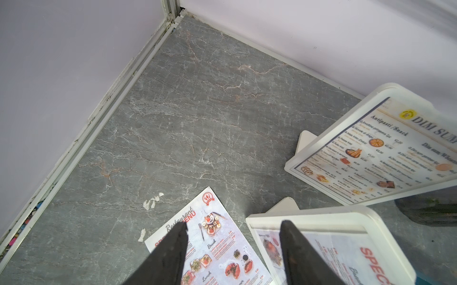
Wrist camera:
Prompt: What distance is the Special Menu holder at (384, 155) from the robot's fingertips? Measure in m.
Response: 0.261 m.

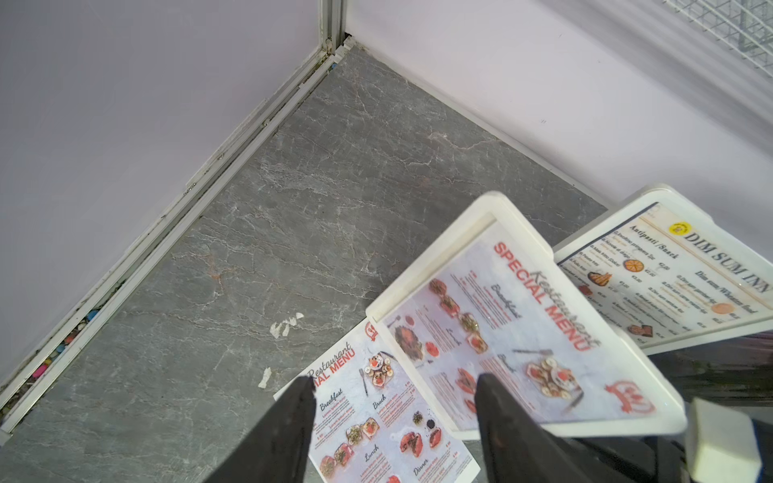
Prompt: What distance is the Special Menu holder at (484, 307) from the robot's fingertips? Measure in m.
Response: 0.143 m.

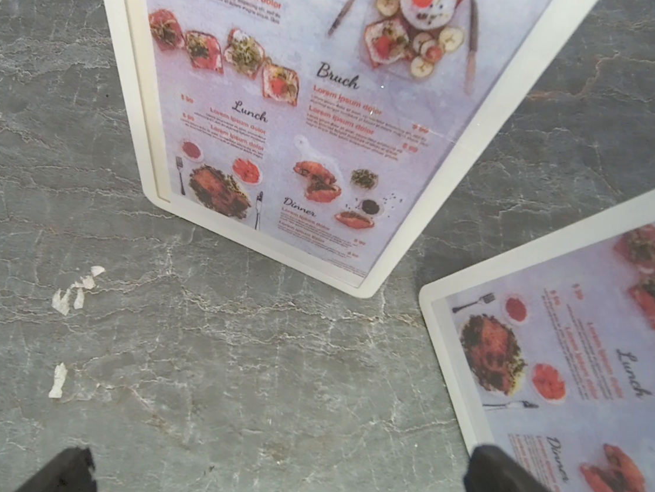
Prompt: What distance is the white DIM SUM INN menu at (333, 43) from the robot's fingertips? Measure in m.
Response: 0.132 m.

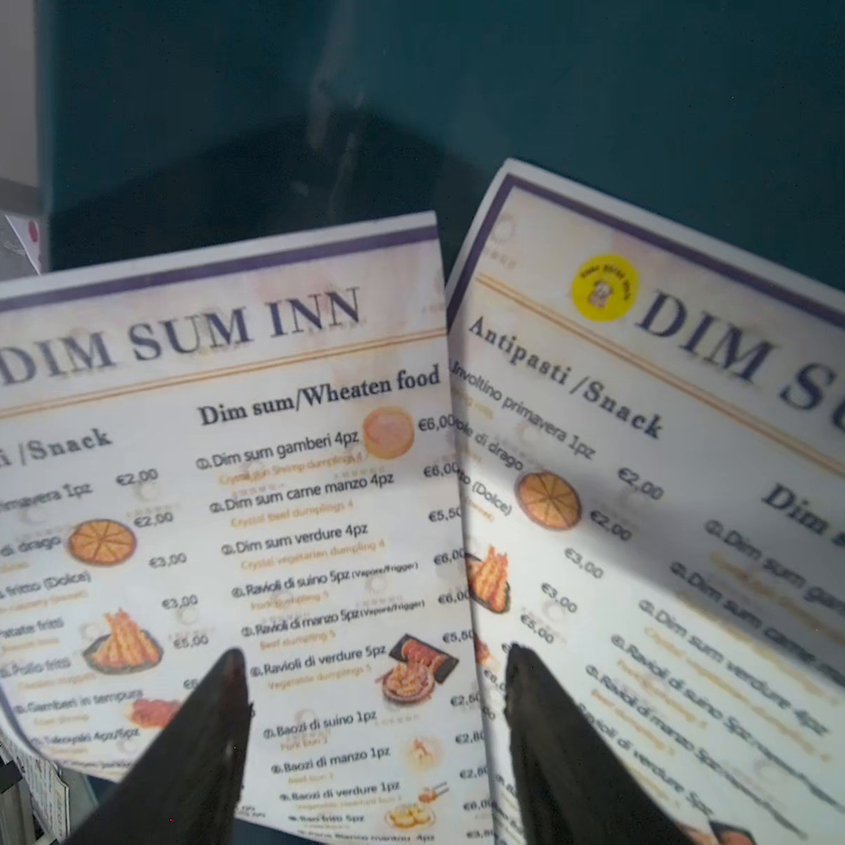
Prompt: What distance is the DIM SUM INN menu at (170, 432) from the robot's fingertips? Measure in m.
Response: 0.068 m.

